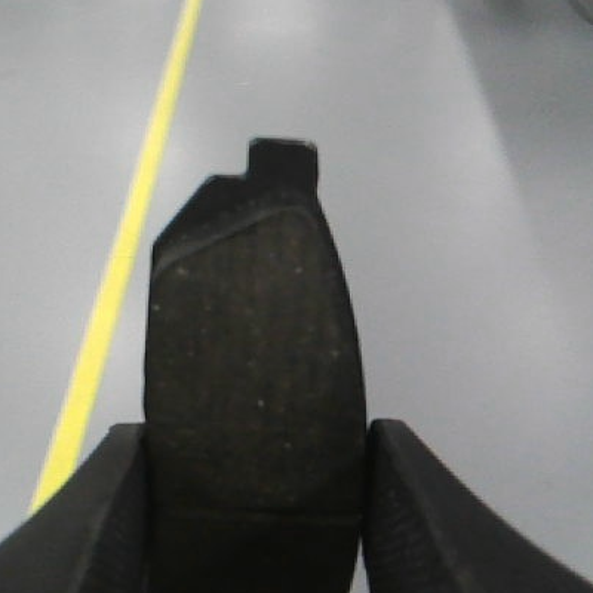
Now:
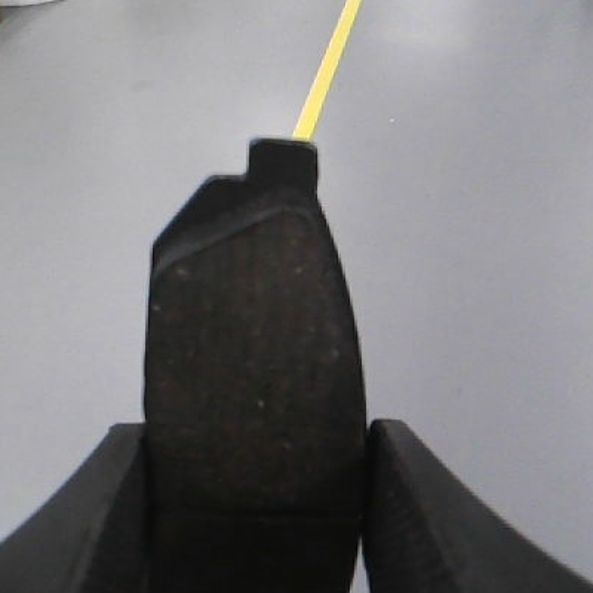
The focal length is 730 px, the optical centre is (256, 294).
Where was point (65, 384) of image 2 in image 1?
out of view
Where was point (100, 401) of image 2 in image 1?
[9, 336]
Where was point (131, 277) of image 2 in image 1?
[22, 235]
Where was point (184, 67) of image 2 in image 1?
[44, 55]
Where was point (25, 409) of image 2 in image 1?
out of view
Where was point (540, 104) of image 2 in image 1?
[367, 57]
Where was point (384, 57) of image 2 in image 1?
[230, 30]
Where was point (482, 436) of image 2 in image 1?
hidden
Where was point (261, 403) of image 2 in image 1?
moved
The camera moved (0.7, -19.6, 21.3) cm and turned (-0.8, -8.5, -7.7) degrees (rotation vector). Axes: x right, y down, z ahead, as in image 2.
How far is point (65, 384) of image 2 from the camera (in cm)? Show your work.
In image 1: out of view, so can't triangulate
Estimated depth ≈ 145.9 cm
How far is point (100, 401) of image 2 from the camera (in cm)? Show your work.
In image 1: (9, 336)
Lens distortion: small
Without the rotation = (9, 336) rotated by (0.8, 8.5, 7.7) degrees = (122, 299)
Parallax in y = 299 - 401 = -102 px
Pixels from centre = 299 - 294 = 5 px
Depth = (focal length * move down - pixels from centre * move ahead) / parallax = (730 * (-19.6) - 5 * 21.3) / (-102) = (-14308 - 106.5) / (-102) = -14414.5 / (-102) = 141.3 cm
